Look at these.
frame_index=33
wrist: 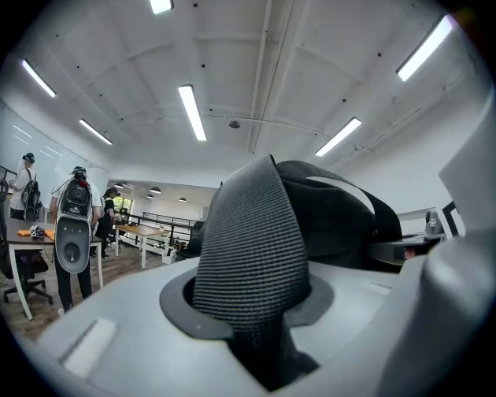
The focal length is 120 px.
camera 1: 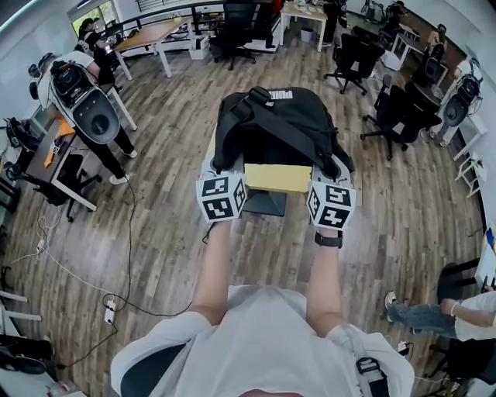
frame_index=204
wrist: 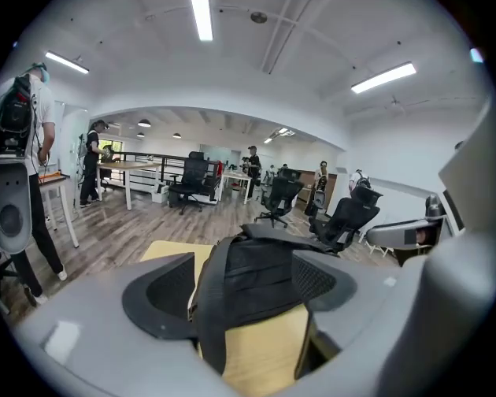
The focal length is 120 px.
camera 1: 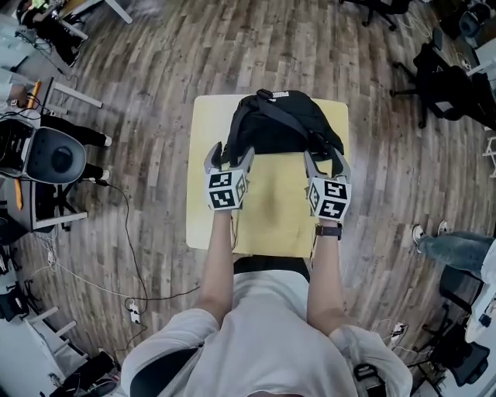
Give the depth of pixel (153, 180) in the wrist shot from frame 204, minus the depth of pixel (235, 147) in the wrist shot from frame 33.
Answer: -1.22 meters
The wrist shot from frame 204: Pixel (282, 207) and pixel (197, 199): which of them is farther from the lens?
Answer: pixel (197, 199)
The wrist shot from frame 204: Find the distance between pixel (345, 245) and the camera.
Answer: 1.17 meters
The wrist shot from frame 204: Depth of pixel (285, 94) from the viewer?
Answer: 2.36 meters
